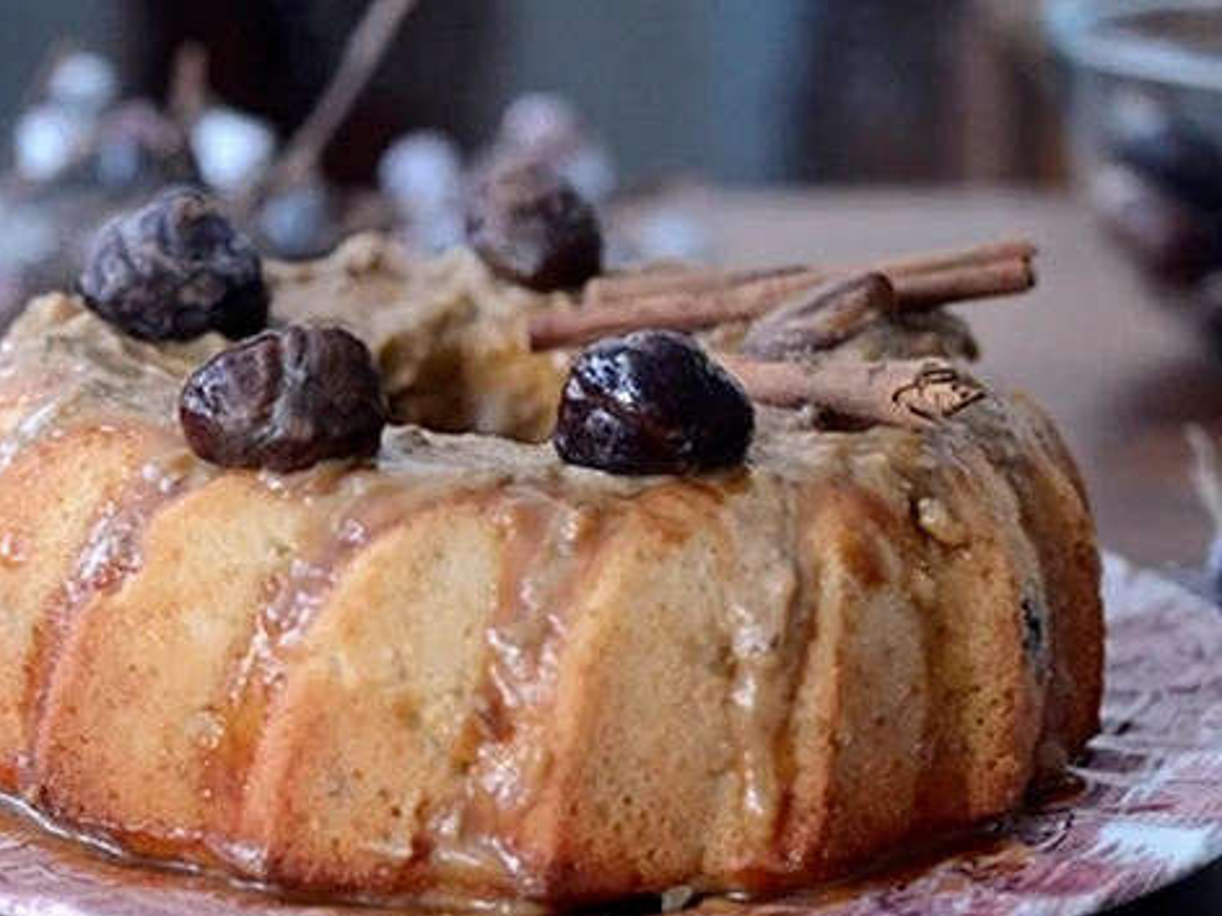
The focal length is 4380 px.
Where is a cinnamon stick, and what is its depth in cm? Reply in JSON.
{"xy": [764, 299], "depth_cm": 82.3}
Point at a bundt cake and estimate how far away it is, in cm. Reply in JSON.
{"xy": [499, 566], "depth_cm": 72.7}
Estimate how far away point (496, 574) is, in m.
0.728
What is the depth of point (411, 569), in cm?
72.9
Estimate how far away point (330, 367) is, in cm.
73.6
